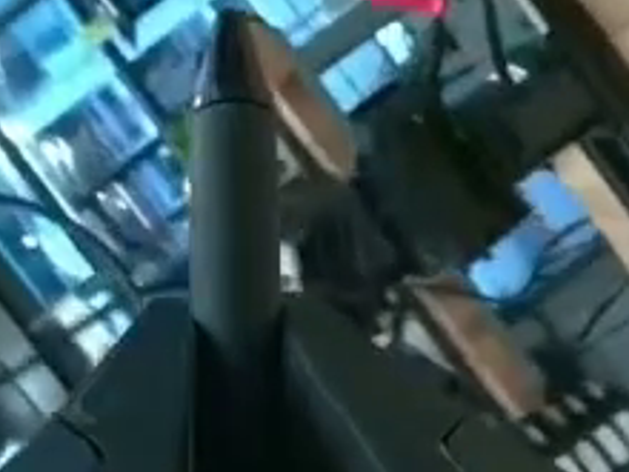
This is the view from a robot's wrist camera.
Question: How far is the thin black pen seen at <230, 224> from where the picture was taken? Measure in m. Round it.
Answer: 0.1

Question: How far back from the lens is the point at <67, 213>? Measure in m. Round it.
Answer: 4.2

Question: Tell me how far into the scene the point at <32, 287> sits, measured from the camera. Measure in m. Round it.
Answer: 4.2

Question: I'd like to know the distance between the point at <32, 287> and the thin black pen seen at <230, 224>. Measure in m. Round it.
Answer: 4.3

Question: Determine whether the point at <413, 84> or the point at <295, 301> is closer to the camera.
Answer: point at <295, 301>

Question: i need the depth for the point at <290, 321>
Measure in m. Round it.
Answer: 0.1

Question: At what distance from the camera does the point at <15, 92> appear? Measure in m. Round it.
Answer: 4.0

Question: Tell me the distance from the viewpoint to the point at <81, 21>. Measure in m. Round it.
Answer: 4.0

